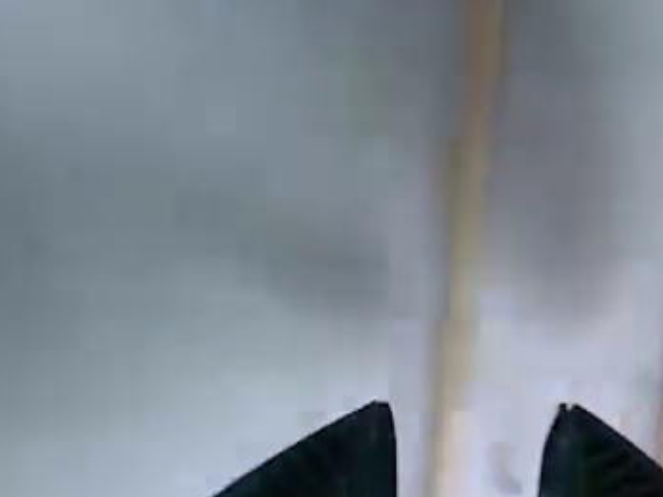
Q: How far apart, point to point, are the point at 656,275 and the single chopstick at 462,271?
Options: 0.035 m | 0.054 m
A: 0.035 m
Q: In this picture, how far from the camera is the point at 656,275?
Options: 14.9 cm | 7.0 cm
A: 14.9 cm
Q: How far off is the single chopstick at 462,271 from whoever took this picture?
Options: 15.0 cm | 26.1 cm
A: 15.0 cm
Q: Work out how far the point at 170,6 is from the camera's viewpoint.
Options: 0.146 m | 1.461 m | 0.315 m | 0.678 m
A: 0.146 m
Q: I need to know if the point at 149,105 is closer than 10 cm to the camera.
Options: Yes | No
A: No
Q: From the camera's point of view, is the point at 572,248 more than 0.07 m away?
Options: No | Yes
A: Yes
